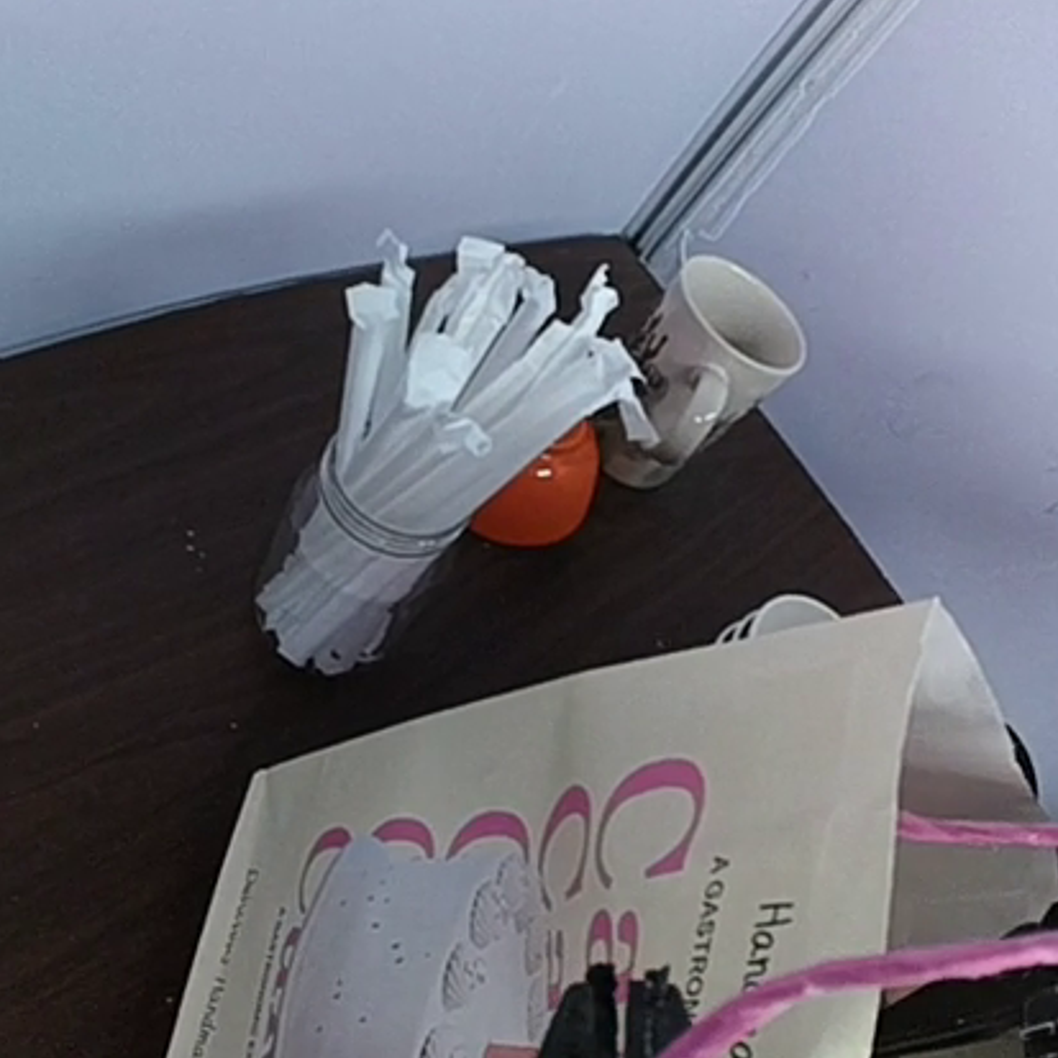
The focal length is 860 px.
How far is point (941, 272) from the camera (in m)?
0.613
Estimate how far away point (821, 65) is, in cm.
59.5
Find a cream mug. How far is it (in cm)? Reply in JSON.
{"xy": [700, 372], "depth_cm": 46.3}
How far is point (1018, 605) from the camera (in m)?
0.668
